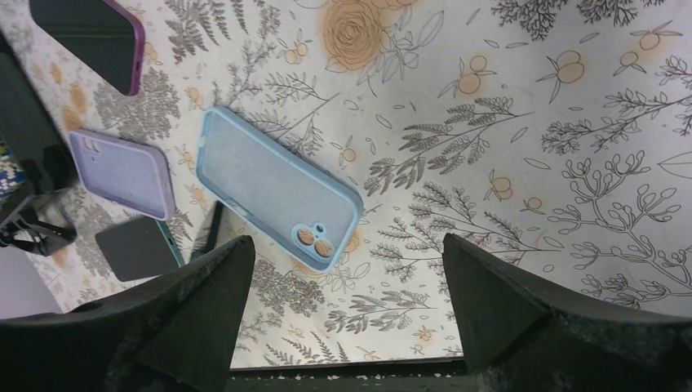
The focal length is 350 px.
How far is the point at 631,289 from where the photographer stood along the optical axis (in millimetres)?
190

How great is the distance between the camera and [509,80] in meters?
0.183

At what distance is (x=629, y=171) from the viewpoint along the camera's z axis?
0.173 m

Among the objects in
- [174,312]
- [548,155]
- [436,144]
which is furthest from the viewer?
[436,144]

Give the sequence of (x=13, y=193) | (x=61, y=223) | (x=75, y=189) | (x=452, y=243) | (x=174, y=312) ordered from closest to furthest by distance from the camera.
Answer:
(x=174, y=312) → (x=452, y=243) → (x=13, y=193) → (x=75, y=189) → (x=61, y=223)

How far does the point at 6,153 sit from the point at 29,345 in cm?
47.5

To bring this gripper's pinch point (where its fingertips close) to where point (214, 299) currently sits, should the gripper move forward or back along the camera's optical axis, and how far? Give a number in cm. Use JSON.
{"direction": "back", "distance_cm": 4.3}

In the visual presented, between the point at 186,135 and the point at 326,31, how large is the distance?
0.554ft

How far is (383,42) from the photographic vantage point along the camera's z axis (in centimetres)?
20.7

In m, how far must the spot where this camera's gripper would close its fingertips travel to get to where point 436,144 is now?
0.098

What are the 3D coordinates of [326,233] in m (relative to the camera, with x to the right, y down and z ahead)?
(-0.018, 0.026, 0.276)

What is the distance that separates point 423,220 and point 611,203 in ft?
0.336

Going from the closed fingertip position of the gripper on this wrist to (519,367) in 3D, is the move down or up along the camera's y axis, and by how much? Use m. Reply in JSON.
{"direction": "down", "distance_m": 0.021}

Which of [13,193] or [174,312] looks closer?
[174,312]

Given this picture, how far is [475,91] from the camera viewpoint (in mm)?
193

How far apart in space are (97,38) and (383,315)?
1.143ft

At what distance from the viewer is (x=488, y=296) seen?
0.331 feet

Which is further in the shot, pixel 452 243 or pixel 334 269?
pixel 334 269

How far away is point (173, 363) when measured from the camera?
82mm

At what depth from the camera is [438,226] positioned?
23.1cm

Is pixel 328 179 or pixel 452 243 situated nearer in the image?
pixel 452 243

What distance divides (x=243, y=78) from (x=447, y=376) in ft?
0.898

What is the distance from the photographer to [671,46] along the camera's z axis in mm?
151

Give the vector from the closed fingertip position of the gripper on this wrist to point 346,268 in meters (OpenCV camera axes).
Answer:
(-0.002, 0.036, 0.131)

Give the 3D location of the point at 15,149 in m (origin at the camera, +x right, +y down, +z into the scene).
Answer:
(-0.359, -0.055, 0.376)

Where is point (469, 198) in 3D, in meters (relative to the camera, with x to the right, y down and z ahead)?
(0.073, -0.001, 0.215)

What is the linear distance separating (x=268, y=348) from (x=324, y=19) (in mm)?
315
